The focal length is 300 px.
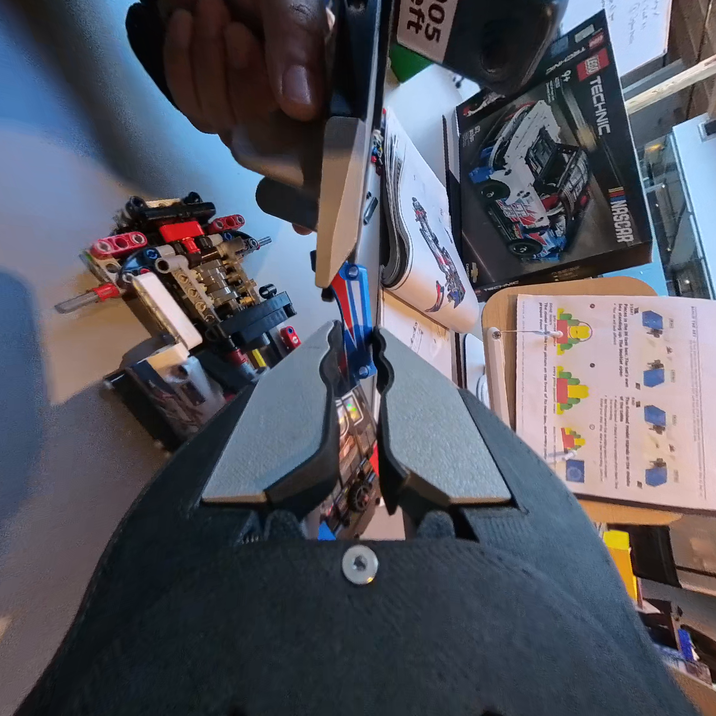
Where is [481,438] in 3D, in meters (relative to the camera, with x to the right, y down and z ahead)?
(0.032, 0.021, 0.078)

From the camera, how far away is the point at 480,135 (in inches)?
24.66

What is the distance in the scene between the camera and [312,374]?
100 mm

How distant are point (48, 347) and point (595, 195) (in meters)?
0.656

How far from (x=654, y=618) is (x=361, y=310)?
657.7cm

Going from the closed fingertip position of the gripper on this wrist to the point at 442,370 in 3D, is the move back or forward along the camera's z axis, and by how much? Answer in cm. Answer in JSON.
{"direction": "forward", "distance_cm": 30.0}

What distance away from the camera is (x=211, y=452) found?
73mm

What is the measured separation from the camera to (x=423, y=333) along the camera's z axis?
418 mm

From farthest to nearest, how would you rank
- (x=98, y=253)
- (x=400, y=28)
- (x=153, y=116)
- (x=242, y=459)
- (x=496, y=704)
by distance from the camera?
(x=153, y=116), (x=400, y=28), (x=98, y=253), (x=242, y=459), (x=496, y=704)

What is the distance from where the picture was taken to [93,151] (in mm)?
165

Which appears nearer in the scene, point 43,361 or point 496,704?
point 496,704

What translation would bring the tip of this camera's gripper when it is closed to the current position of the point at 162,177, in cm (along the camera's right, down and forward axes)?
(-12.4, -10.0, 3.8)

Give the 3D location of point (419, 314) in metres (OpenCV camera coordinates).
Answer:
(0.085, -0.061, 0.415)

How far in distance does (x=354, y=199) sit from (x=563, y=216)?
52.1cm

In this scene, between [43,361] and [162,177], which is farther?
[162,177]

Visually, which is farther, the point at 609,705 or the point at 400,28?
the point at 400,28

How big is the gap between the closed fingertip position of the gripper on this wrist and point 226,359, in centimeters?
7.1

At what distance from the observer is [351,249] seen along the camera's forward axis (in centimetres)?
13.4

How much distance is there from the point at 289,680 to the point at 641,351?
1.827 feet

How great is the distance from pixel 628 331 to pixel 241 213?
51.5cm

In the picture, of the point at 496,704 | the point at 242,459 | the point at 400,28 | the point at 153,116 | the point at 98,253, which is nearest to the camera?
the point at 496,704

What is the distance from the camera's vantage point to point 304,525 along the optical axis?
6.44 inches

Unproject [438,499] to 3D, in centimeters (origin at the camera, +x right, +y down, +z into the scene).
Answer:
(1.7, 3.0, 6.4)

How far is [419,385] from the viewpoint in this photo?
9.7cm

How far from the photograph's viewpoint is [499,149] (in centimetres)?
59.2

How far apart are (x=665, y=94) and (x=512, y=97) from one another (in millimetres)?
7374

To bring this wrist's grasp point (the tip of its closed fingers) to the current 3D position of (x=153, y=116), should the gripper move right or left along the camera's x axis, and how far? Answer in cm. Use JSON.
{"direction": "left", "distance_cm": 12.9}
